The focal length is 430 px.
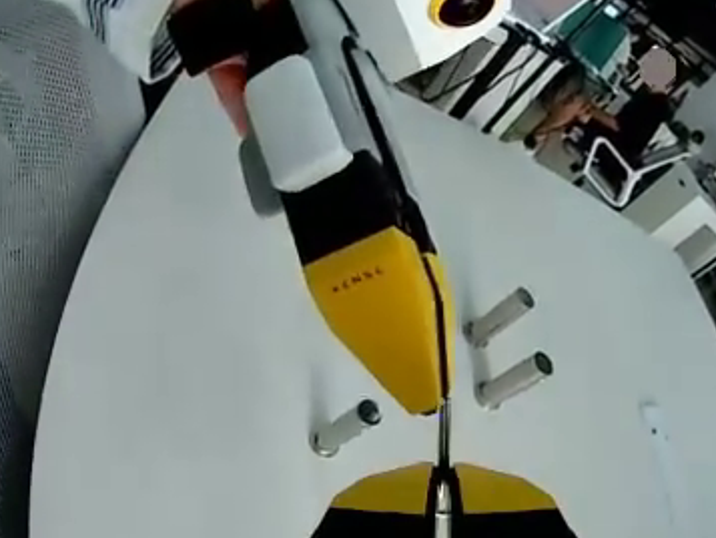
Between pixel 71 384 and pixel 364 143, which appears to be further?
pixel 71 384

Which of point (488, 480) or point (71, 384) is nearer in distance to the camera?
point (488, 480)

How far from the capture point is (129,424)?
19.3 cm

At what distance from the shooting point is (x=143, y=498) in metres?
0.173

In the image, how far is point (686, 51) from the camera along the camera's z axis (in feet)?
12.571

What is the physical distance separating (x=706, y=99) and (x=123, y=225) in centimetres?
614.2

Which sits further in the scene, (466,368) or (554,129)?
(554,129)

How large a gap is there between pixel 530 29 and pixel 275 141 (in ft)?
2.023

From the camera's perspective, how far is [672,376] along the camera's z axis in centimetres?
50.0

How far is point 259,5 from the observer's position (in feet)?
0.374

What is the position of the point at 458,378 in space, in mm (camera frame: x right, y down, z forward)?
(77, 85, 316)

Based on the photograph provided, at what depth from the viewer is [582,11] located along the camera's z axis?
1442 mm

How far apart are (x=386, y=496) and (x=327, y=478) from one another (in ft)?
0.507

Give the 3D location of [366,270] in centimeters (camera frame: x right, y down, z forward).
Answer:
(0.2, 0.0, 10.2)

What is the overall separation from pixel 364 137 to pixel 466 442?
0.248 meters

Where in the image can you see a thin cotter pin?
(444, 434)

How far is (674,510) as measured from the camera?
33.0 cm

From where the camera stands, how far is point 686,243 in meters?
2.863
